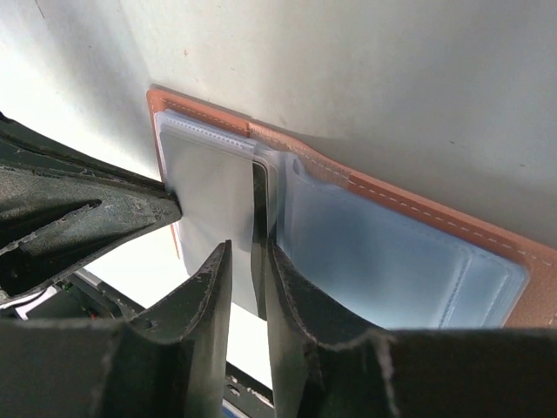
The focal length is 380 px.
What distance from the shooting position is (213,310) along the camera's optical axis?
0.276ft

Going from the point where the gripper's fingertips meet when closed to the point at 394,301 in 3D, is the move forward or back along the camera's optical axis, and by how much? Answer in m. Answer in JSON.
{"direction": "back", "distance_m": 0.023}

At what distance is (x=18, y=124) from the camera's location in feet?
0.484

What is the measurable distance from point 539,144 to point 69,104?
0.787 feet

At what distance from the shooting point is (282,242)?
14.8 cm

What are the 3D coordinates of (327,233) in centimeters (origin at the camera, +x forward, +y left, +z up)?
(13.0, -1.7, -0.9)

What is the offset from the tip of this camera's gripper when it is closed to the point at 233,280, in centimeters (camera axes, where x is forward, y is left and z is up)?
(3.1, 1.0, -1.8)

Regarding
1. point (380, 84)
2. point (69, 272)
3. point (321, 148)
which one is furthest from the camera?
point (69, 272)

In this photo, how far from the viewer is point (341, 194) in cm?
11.9

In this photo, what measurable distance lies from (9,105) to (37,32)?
0.139 meters

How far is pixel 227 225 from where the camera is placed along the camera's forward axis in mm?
163

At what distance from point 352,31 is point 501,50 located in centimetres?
3.4

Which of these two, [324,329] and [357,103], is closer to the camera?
[324,329]

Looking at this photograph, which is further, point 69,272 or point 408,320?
point 69,272

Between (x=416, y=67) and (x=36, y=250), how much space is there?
158 millimetres

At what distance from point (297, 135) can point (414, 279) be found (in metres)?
0.058

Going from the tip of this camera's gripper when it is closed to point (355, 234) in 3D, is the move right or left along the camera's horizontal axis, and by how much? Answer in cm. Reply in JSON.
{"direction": "right", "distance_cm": 3.7}

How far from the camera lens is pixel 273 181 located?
0.134 meters

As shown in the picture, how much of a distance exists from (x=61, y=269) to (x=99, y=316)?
319mm

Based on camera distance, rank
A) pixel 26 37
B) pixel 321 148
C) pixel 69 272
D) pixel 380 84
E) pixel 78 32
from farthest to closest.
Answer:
1. pixel 26 37
2. pixel 78 32
3. pixel 69 272
4. pixel 321 148
5. pixel 380 84

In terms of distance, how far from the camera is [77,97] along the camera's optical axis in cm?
21.3

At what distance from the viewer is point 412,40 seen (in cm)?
8.8

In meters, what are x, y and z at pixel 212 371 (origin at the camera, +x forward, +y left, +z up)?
(0.081, 0.014, -0.035)

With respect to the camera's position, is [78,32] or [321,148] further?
[78,32]

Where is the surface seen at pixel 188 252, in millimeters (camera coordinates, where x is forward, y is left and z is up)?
(197, 48, -23)

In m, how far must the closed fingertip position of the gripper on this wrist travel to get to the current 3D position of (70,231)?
0.078

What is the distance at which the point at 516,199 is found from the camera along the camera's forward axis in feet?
0.298
